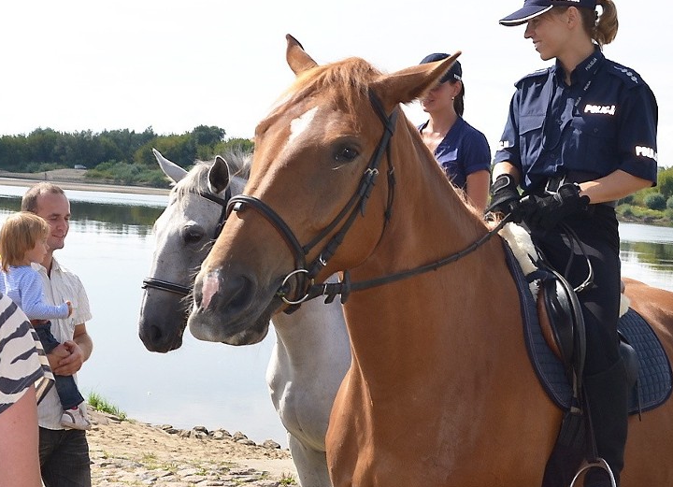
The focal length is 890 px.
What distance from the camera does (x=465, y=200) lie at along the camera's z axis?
3946 millimetres

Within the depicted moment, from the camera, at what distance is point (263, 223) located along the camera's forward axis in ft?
9.53

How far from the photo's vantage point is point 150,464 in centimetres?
908

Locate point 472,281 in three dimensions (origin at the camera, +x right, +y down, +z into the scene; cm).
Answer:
(54, 15, 357)

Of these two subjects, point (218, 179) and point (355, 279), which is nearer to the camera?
point (355, 279)

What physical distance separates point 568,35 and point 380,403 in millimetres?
2066

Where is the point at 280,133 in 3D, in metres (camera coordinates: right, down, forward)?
(-0.19, -0.38, 3.10)

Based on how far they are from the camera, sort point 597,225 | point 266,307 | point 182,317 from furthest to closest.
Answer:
point 182,317, point 597,225, point 266,307

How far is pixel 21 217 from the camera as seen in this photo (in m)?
4.54

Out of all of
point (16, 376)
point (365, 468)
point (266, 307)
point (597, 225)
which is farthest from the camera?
point (597, 225)

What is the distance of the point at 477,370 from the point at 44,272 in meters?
2.49

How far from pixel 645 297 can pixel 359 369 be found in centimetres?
213

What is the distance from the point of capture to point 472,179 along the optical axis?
5.37 meters

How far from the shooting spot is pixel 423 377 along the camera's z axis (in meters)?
3.39

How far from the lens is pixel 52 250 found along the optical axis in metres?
5.03

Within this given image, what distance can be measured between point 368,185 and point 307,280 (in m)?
0.42

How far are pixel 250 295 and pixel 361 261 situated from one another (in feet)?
1.86

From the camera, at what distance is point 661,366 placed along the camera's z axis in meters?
4.31

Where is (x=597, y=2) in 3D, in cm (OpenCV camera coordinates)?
(127, -118, 438)

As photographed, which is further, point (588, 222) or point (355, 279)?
point (588, 222)

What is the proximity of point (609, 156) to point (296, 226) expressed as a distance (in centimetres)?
190

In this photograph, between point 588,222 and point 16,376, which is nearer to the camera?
point 16,376

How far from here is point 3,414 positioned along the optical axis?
2.07 metres
